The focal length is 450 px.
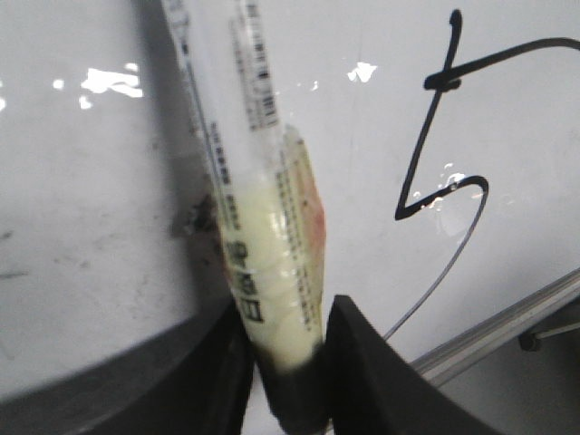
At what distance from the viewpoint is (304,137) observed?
0.111m

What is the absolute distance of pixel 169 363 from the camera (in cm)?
7.8

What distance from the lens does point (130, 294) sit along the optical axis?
101 millimetres

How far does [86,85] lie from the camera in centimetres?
8.0

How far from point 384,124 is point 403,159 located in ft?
0.053

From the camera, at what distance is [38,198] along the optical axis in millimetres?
83

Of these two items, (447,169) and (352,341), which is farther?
(447,169)

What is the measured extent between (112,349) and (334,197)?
2.66 inches

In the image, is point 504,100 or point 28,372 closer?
point 28,372

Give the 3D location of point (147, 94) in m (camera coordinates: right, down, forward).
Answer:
(-0.028, -0.020, 0.087)

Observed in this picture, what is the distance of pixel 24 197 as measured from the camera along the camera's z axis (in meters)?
0.082

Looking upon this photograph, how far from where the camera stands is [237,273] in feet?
0.286

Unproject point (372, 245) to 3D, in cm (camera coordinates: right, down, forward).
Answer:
(2.7, 1.5, 14.5)

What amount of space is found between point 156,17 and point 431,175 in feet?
0.328

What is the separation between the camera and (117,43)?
0.265ft

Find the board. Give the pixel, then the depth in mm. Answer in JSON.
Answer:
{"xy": [82, 227], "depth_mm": 90}

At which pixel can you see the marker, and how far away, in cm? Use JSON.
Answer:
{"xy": [263, 227], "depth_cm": 8.2}

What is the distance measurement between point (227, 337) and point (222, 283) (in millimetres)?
19

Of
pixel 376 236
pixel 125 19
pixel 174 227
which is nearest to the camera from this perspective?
pixel 125 19
